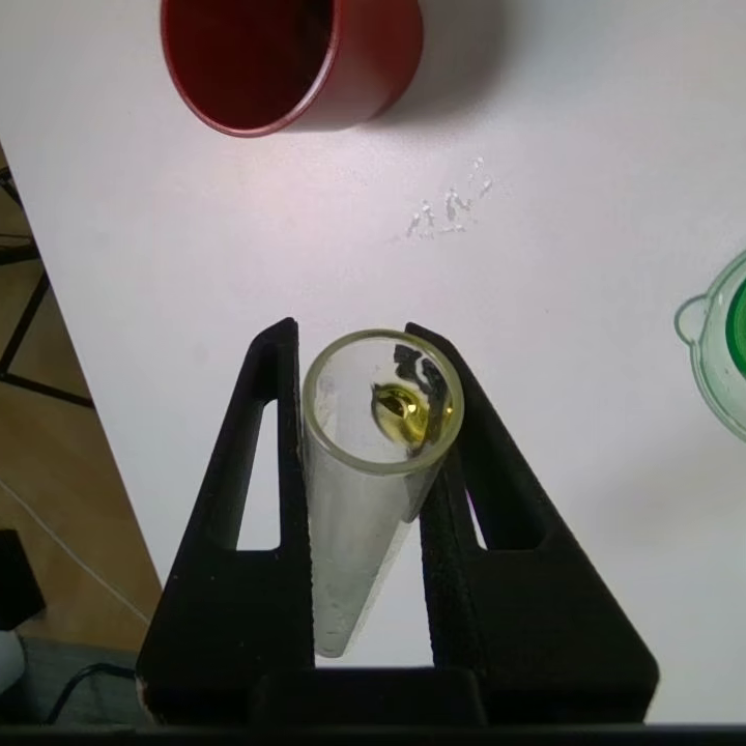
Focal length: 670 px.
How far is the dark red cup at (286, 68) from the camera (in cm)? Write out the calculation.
Physical span ≈ 10.6 cm
Endpoints: (169, 68), (415, 68)
Span in pixels = 415 - 169 = 246 px
Depth = focal length · physical span / span in pixels = 670 · 10.6 / 246 = 28.9 cm
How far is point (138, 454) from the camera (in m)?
0.49
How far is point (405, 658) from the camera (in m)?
0.41
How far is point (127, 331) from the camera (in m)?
0.46
